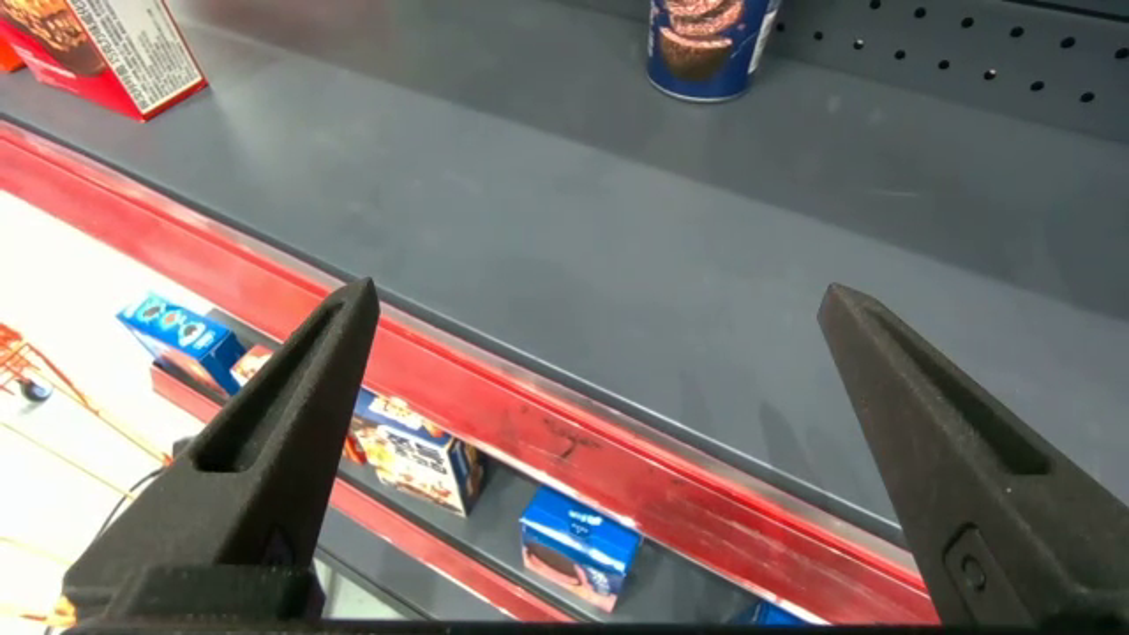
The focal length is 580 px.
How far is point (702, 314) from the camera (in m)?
0.28
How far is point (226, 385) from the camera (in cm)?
64.8
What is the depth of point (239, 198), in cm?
30.8
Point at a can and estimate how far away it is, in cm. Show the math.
Pixel: (708, 37)
Opposite edges: (648, 51), (762, 51)
Apparent size = 762 - 648 = 114 px
True size ~ 7.0 cm
Depth = focal length * true size / apparent size = 580 * 7.0 / 114 = 35.6 cm
